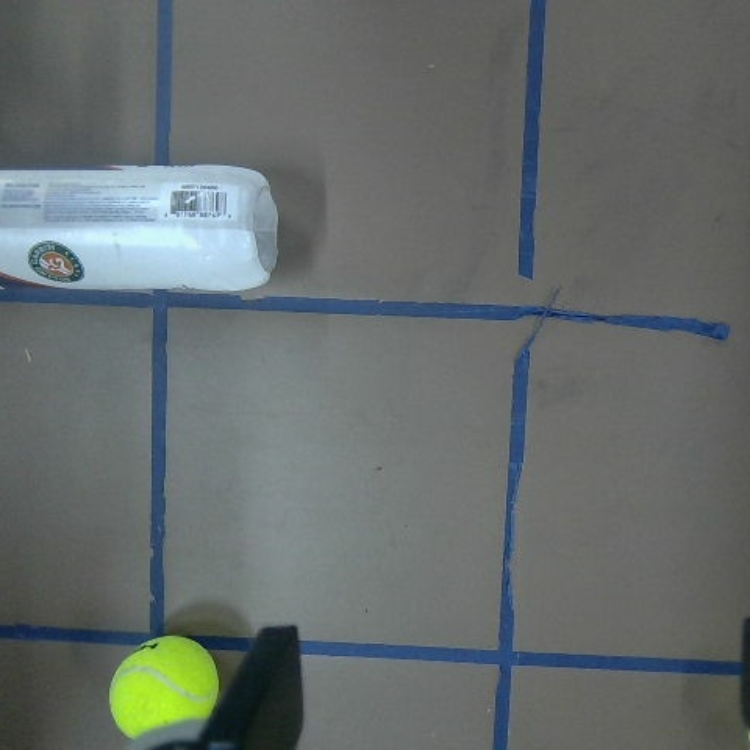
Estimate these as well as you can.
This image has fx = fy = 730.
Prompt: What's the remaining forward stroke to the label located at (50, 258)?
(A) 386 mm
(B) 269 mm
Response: B

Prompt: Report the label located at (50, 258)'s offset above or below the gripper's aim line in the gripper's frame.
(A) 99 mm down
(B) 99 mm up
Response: B

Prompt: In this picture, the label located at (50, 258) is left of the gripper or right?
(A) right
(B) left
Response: B

